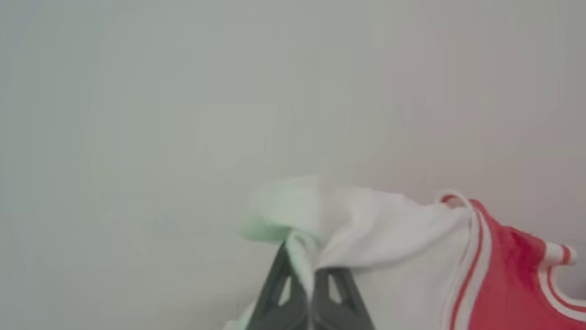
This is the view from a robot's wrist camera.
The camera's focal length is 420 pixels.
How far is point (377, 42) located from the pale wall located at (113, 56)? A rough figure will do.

Estimated: 11 cm.

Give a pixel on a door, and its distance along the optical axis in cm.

The camera can't see the door from here.

